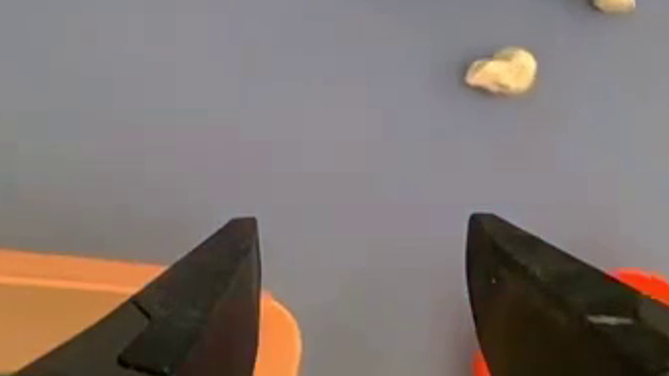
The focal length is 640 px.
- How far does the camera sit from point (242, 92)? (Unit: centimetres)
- 28.0 cm
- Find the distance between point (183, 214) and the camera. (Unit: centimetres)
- 27.7 cm
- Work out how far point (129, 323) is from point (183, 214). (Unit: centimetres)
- 21.3 cm
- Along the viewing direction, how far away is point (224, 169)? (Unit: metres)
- 0.281 m
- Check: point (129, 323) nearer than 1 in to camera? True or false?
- False
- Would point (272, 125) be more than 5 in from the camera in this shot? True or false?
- True
